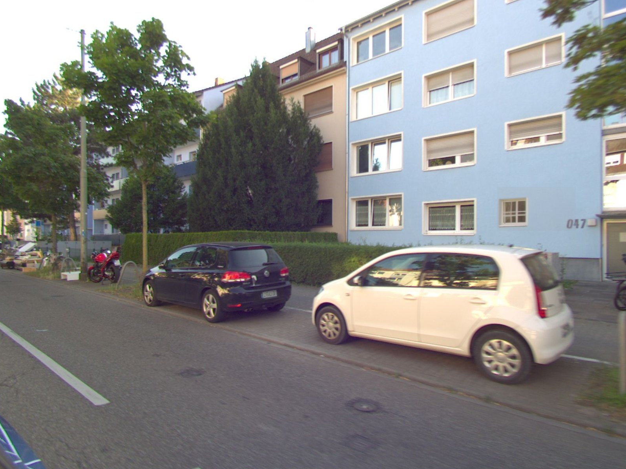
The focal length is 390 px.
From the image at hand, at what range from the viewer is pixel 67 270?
16.1 meters

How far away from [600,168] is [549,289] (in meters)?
11.6

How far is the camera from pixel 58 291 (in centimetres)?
1166

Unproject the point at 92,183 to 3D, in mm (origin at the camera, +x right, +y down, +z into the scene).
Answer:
(-9394, -2109, 16623)

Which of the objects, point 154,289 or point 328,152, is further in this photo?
point 328,152

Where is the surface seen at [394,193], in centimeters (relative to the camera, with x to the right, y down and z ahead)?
(381, -186, 1826)

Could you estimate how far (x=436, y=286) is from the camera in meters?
4.80

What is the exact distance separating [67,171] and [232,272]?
12.6 metres

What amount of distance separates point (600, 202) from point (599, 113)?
10.6m

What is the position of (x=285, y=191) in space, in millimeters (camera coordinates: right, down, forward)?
(-1275, -1965, 18244)

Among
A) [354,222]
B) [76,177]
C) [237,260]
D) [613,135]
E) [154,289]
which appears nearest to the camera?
[237,260]

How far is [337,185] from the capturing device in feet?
68.1

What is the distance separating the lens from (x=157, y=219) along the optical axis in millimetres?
27596

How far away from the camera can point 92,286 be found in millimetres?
12915

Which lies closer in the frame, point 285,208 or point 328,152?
point 285,208

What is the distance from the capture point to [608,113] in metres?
4.44

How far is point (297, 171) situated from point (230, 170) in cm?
602

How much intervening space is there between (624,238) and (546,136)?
6421 millimetres

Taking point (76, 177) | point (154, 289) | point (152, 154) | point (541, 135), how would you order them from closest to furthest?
point (154, 289) < point (152, 154) < point (541, 135) < point (76, 177)

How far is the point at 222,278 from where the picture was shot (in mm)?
7007

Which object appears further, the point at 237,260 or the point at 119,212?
the point at 119,212

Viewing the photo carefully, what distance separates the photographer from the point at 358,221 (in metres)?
20.1

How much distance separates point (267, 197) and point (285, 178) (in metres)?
1.21
